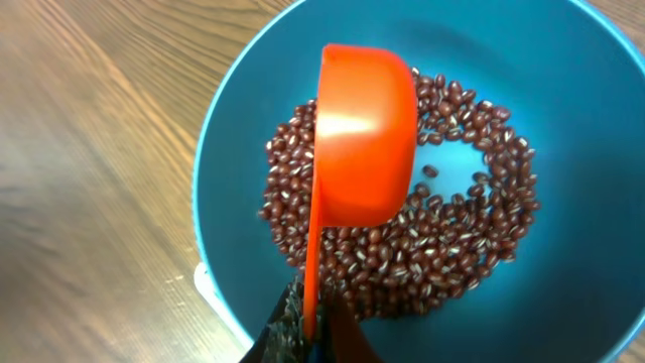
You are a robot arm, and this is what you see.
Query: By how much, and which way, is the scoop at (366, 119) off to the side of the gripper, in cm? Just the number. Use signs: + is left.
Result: -1.3
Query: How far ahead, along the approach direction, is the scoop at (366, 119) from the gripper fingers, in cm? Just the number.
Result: 2.0
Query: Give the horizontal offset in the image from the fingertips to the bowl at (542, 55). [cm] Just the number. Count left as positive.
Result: -8.7
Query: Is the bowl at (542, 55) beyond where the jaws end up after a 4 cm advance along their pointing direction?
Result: yes
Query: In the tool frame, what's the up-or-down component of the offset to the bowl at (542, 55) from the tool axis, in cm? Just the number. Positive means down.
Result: -6.3
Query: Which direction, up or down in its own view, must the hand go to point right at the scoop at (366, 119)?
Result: up
